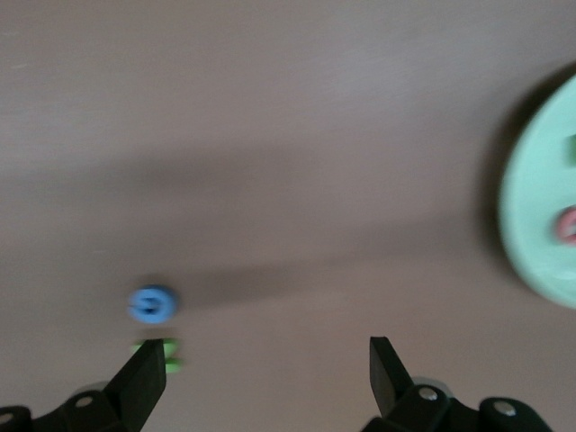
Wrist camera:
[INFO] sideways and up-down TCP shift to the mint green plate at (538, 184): Right 20.4 centimeters, up 7.3 centimeters.
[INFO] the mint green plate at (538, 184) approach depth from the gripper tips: 11.0 centimeters.
